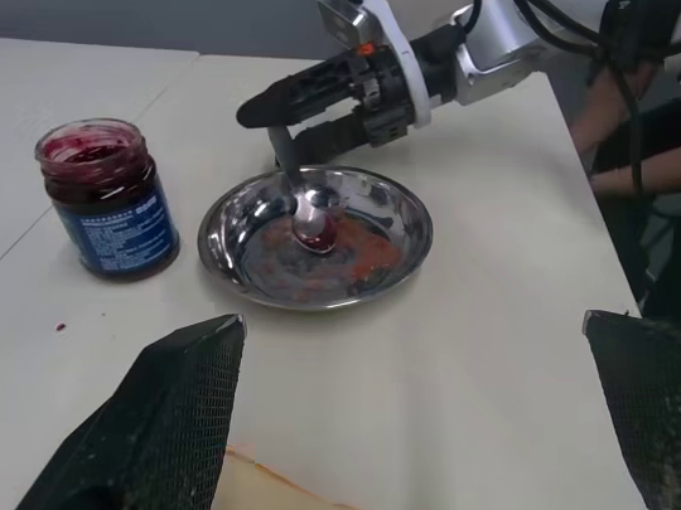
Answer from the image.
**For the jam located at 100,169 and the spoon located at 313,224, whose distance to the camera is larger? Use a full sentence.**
Measured from the camera, the farther of the jam located at 100,169 and the spoon located at 313,224 is the spoon.

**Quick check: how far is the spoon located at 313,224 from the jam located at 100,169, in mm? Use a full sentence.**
The actual distance between the spoon located at 313,224 and the jam located at 100,169 is close to 124mm.

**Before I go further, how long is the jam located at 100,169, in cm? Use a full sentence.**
The maximum extent of the jam located at 100,169 is roughly 9.1cm.

